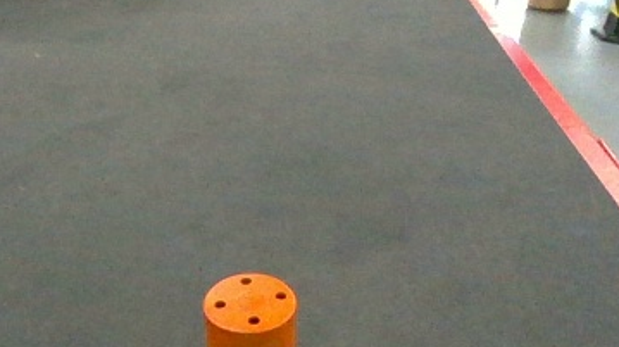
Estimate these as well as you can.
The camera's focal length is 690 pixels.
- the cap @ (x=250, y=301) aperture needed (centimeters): 4.3
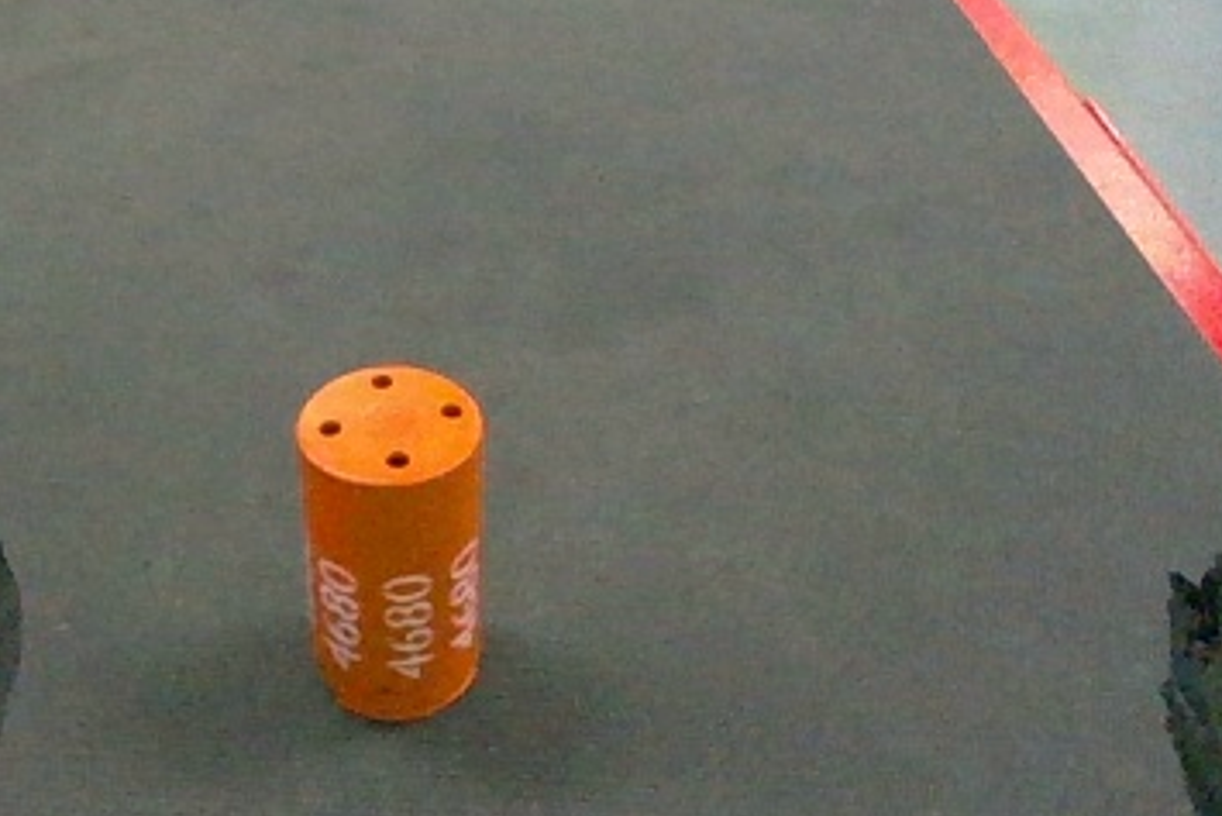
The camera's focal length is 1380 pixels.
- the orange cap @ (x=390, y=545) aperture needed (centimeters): 4.2
